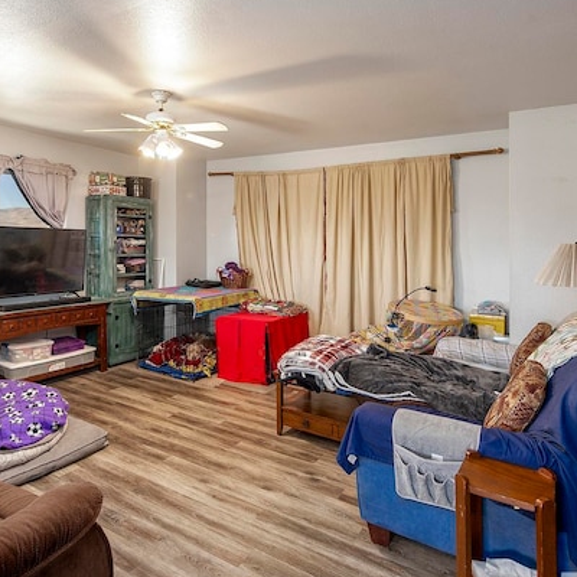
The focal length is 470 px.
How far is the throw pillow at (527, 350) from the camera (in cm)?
287.9
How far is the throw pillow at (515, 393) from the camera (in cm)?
190.6
